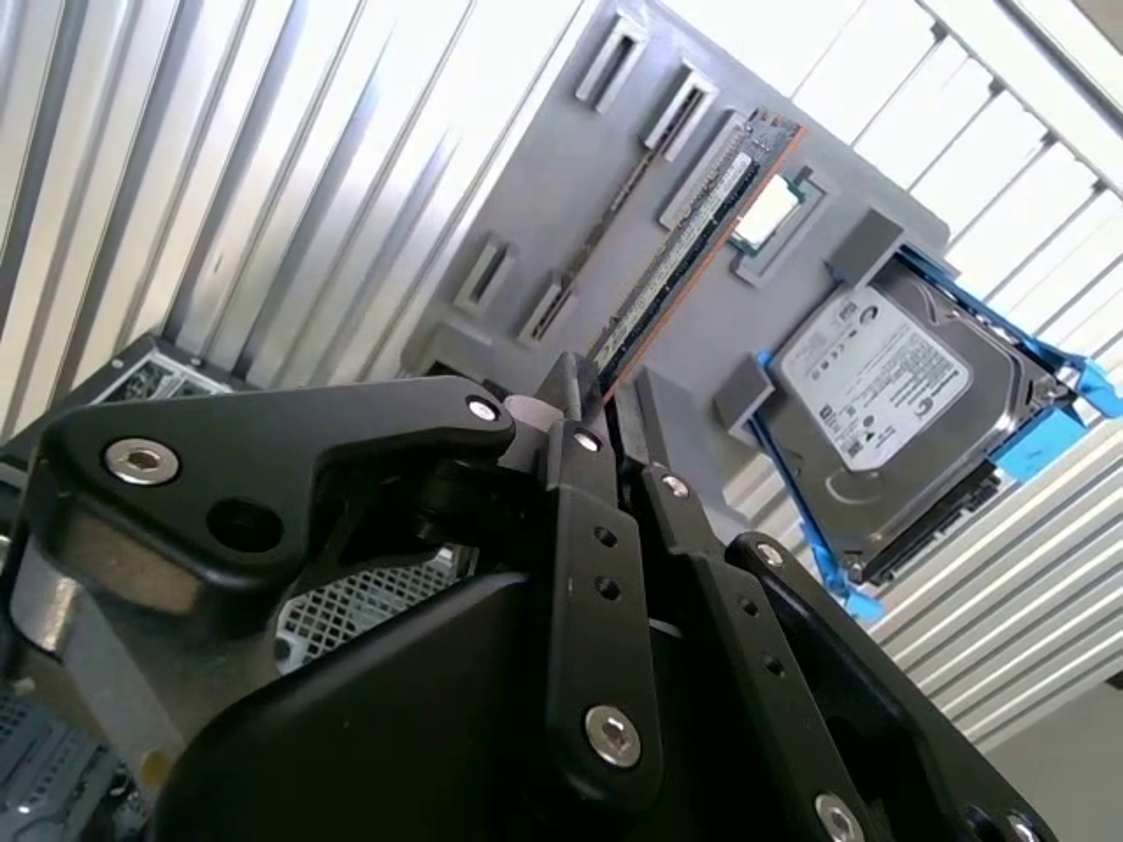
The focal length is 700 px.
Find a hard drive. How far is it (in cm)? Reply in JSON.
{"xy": [902, 390], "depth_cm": 28.0}
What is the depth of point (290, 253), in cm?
35.2
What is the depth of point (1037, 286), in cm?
36.7
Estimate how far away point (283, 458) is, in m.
0.076
